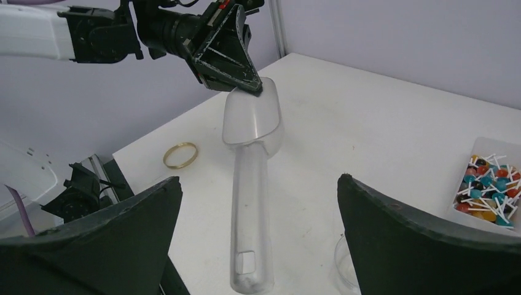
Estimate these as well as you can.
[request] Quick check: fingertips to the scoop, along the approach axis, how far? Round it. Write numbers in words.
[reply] Ten centimetres
